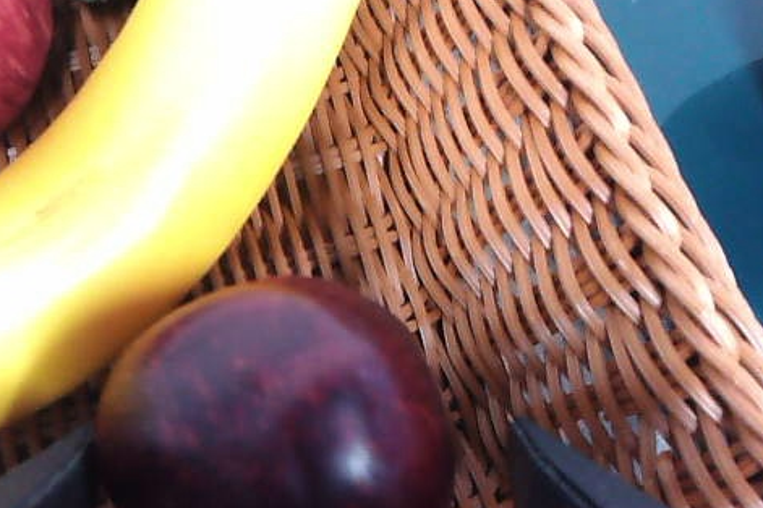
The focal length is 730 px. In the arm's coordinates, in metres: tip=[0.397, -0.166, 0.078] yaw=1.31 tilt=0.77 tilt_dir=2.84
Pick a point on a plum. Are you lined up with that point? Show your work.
Plum: at (276, 461)
Going straight down, the gripper lands at: (313, 442)
Gap right in the image ≈ -0.006 m
Gap up in the image ≈ -0.007 m
Image right, in the arm's axes = (cos(yaw), sin(yaw)) = (cos(1.31), sin(1.31)) = (0.258, 0.966)
Image up, in the arm's axes = (-sin(yaw), cos(yaw)) = (-0.966, 0.258)
Move = gap right × image right + gap up × image up = -0.006 × (0.258, 0.966) + (-0.007) × (-0.966, 0.258) = (0.005, -0.008) m
New position = tip + move = (0.397, -0.166) + (0.005, -0.008) = (0.402, -0.174) m
Distance to move = √(0.005² + (-0.008)²) = 0.009 m
Lined up (within 0.02 m)? 0.009 < 0.02, so yes
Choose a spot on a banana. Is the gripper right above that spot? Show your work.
Banana: at (86, 186)
Going straight down, the gripper lands at: (313, 442)
Gap right in the image ≈ -0.041 m
Gap up in the image ≈ 0.044 m
Image right, in the arm's axes = (cos(yaw), sin(yaw)) = (cos(1.31), sin(1.31)) = (0.258, 0.966)
Image up, in the arm's axes = (-sin(yaw), cos(yaw)) = (-0.966, 0.258)
Move = gap right × image right + gap up × image up = -0.041 × (0.258, 0.966) + 0.044 × (-0.966, 0.258) = (-0.053, -0.028) m
New position = tip + move = (0.397, -0.166) + (-0.053, -0.028) = (0.344, -0.194) m
Distance to move = √((-0.053)² + (-0.028)²) = 0.060 m
Lined up (within 0.02 m)? 0.060 ≥ 0.02, so no
